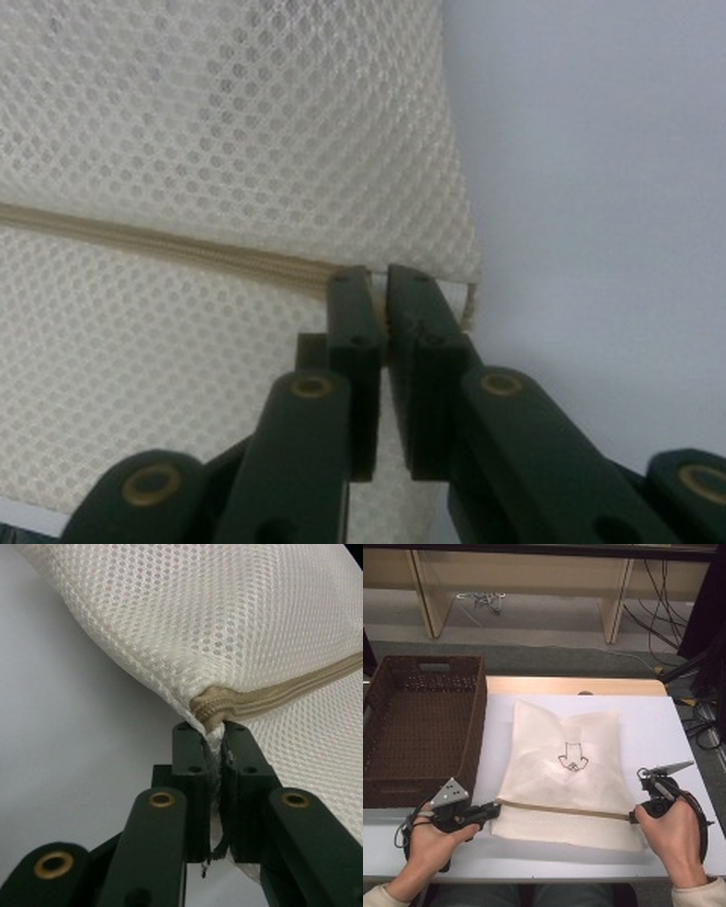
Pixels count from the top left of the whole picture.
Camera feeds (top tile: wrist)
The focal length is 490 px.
The distance between the lens and the zipper at x=111, y=237 is 13.8 cm.
The range from the camera to pixel x=572, y=302 is 14.2 cm.
The distance from the camera to pixel x=141, y=306 is 13.7 cm.
The range from the camera to pixel x=574, y=253 is 14.2 cm.
Seen from the camera, pixel x=30, y=259 lies at a depth of 15.0 cm.
The nearer to the camera, of pixel x=602, y=170 and pixel x=361, y=234, is pixel x=361, y=234.
